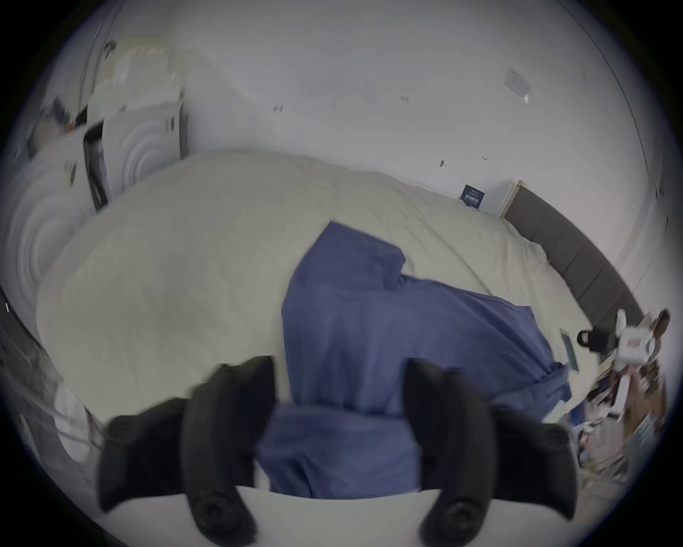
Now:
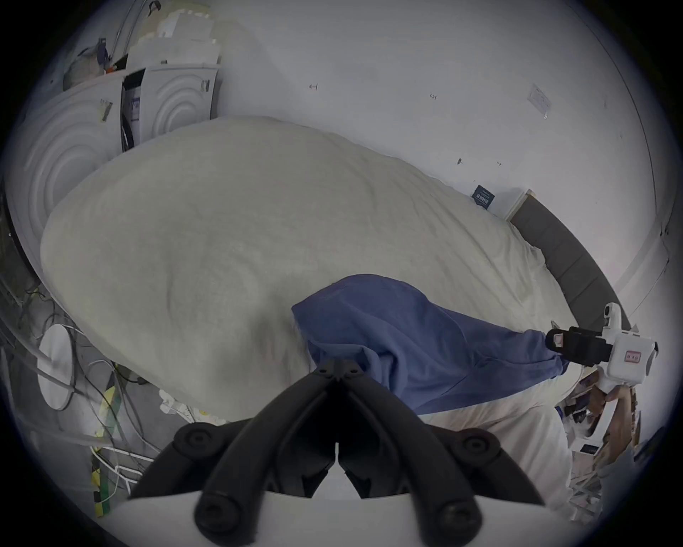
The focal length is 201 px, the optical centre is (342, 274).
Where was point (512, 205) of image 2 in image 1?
[504, 200]
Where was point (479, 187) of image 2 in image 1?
[467, 187]
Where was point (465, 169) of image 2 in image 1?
[449, 171]
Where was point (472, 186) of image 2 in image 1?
[460, 187]
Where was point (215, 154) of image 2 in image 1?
[172, 213]
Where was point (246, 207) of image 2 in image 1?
[193, 287]
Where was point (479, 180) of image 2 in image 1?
[465, 179]
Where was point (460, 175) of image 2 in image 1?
[444, 179]
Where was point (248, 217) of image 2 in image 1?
[194, 300]
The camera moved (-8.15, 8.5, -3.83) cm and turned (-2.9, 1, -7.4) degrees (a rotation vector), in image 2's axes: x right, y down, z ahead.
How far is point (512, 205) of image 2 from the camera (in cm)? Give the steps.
In image 1: (504, 200)
Lens distortion: too large to triangulate
Depth by eye ≈ 110.8 cm
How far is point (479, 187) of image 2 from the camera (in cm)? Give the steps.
In image 1: (467, 187)
Lens distortion: too large to triangulate
Depth by eye ≈ 109.7 cm
